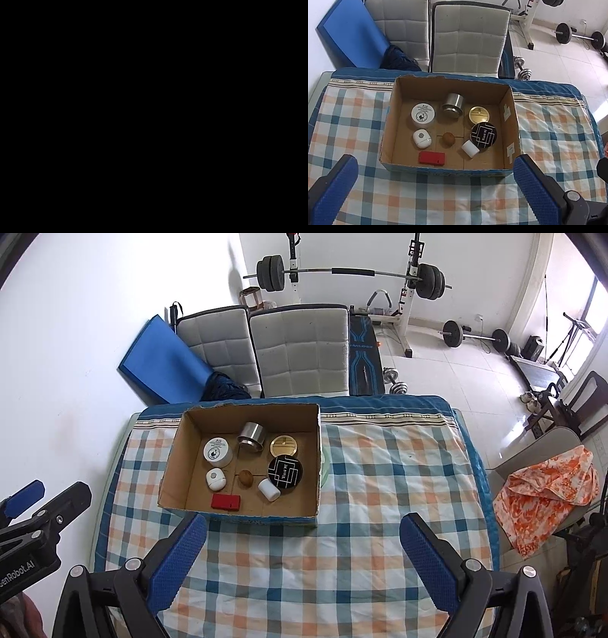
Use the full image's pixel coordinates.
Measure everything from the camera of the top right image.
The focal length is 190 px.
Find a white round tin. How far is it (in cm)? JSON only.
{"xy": [423, 115], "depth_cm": 54.2}
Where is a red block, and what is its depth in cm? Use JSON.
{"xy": [431, 157], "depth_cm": 50.0}
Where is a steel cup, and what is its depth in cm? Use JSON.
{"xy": [453, 102], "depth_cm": 54.4}
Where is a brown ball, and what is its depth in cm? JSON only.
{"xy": [448, 139], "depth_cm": 52.6}
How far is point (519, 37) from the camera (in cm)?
203.4
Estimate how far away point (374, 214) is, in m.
0.415
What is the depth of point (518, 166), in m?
0.103
